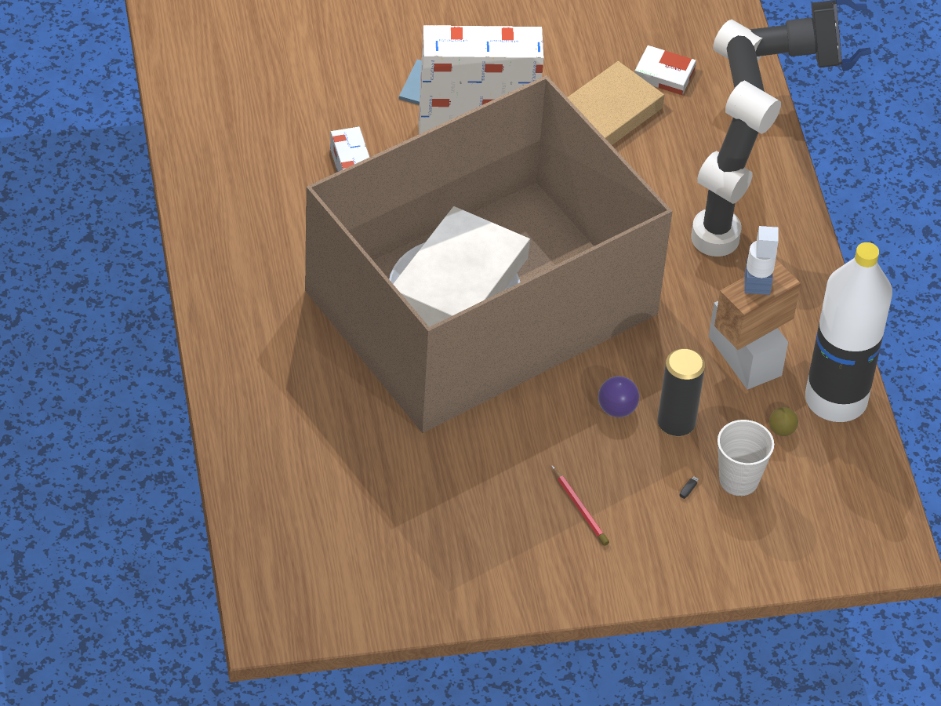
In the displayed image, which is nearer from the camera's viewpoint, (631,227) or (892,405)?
(631,227)

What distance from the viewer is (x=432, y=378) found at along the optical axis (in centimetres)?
442.7

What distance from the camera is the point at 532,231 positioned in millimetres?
4746

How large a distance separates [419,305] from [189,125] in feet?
1.763

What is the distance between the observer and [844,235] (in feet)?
18.937

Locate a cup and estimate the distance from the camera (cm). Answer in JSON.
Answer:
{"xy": [743, 456], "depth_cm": 448.4}

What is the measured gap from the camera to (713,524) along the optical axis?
4.435m

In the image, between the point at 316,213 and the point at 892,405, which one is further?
the point at 892,405

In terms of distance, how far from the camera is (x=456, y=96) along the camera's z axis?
4743 mm

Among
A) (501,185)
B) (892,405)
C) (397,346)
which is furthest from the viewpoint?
(892,405)

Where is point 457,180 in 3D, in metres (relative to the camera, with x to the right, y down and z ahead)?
(-0.018, -0.246, 4.683)

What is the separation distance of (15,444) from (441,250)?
1105 millimetres

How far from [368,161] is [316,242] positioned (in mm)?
134

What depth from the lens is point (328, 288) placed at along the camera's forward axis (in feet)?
15.027

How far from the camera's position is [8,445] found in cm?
539.8

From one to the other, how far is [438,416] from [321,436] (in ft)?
0.530

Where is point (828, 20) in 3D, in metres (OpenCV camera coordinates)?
(0.520, -0.482, 4.791)

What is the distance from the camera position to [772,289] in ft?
14.772
